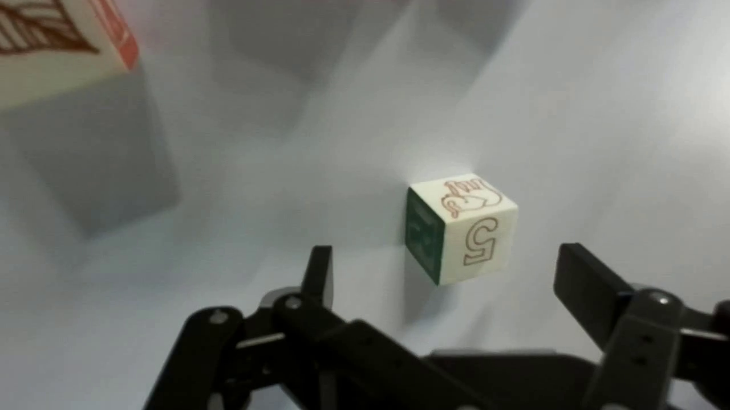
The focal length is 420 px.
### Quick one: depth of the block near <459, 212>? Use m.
The block near <459, 212> sits about 0.148 m away.

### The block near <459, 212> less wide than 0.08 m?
Yes

